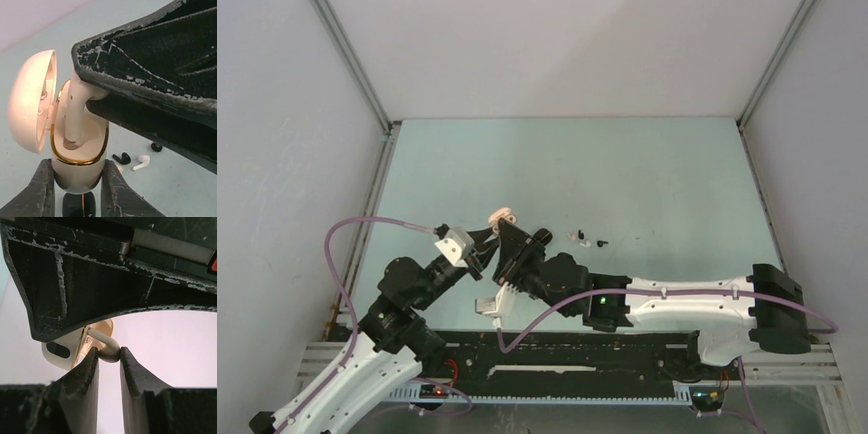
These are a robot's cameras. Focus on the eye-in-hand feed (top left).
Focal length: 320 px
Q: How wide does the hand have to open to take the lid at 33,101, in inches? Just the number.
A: 0.7
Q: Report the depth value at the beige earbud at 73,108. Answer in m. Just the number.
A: 0.115
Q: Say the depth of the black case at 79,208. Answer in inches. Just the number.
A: 16.1
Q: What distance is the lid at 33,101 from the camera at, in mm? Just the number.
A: 113
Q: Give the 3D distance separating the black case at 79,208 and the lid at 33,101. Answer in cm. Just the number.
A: 31.6
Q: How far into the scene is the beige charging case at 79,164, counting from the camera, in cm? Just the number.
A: 11.7
